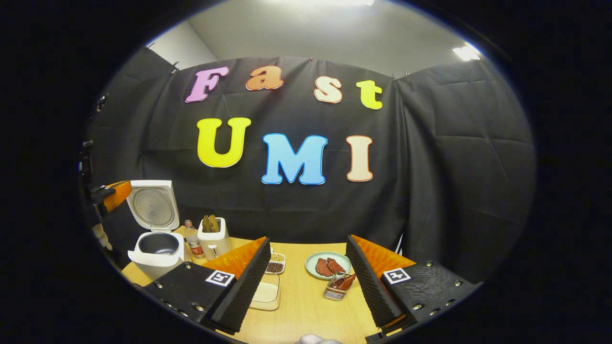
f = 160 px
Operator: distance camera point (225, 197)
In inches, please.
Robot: 29.4 in
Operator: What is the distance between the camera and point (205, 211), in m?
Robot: 0.721 m
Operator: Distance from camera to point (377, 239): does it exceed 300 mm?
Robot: yep
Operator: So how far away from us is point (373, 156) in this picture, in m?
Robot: 0.904 m
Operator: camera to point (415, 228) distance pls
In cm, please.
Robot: 70.5 cm
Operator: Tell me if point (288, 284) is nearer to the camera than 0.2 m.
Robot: nope
